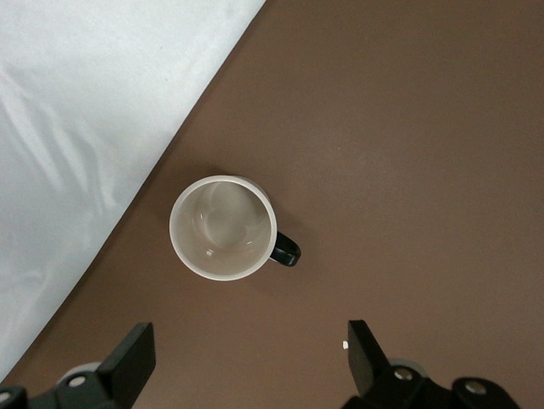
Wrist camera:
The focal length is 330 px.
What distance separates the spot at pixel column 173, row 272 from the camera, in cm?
38.4
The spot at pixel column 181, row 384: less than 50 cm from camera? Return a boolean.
True
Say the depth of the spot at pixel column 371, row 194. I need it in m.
0.369
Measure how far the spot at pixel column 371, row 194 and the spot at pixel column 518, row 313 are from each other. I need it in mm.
228
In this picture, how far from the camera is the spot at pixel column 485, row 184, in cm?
36.7
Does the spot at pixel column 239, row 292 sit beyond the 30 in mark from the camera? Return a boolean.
False
